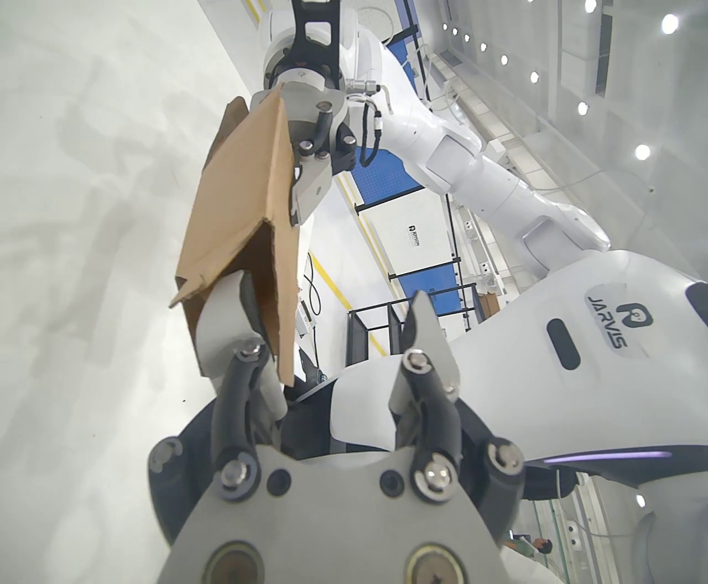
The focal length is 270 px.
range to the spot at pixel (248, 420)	2.8 inches
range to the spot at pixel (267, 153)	4.7 inches
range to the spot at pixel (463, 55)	207.5 inches
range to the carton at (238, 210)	4.3 inches
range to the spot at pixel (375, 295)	132.0 inches
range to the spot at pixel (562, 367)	12.2 inches
